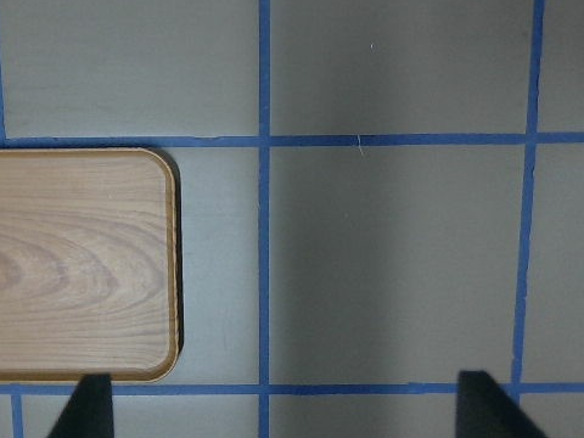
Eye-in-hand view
**How far is the fingertip position from the wooden tray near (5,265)?**
440 millimeters

